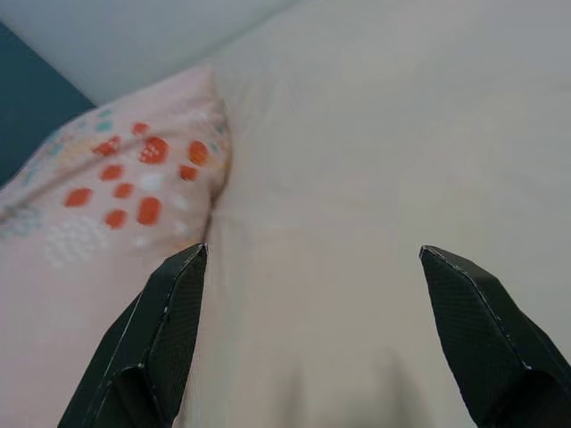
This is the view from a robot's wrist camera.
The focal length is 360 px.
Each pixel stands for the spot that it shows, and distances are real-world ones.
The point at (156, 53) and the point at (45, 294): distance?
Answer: 721mm
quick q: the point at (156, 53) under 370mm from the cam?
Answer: No
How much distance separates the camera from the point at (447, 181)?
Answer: 315mm
